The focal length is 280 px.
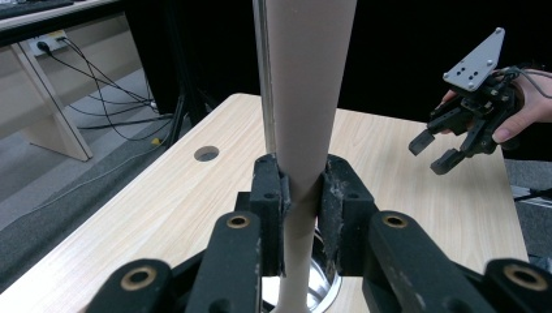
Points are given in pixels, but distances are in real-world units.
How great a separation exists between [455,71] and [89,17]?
1.187 metres

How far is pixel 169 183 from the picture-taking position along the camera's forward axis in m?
0.503

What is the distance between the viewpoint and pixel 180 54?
1.362 m

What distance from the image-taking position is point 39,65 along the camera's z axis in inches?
48.94

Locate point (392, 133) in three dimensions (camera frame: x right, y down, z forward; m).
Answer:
(0.246, -0.049, 0.598)

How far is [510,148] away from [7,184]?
78.36 inches

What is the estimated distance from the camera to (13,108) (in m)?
1.197

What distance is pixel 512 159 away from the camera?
1.488m

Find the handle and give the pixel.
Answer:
(306, 98)

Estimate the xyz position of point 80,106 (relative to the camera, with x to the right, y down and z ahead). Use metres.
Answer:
(-1.407, -0.362, 2.011)

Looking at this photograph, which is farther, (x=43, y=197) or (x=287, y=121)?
(x=43, y=197)

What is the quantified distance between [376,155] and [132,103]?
6.508 feet

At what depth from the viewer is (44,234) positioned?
1183mm

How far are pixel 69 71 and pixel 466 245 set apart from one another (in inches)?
66.81

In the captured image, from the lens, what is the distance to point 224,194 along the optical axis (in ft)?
1.562

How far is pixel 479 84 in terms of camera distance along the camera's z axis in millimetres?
347

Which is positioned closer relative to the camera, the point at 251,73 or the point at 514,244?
the point at 514,244
